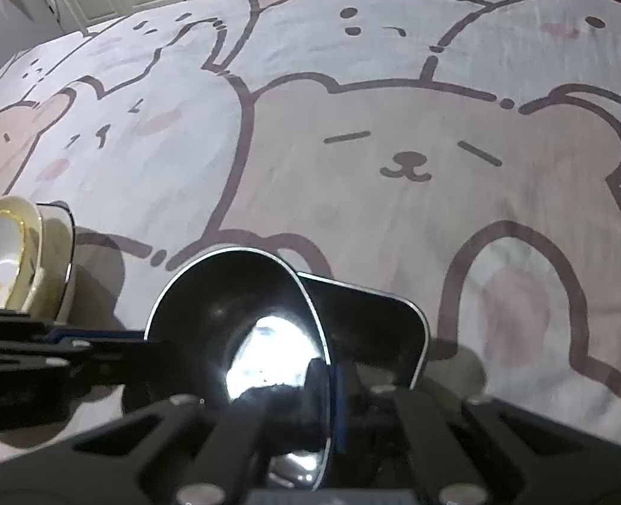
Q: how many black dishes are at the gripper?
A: Two black dishes
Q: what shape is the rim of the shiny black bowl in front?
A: The rim is round.
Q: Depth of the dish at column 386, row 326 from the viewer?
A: 18.9 centimetres
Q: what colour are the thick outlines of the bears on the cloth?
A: Greyish brown
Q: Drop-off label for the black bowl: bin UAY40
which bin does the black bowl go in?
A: The black bowl goes in bin UAY40.
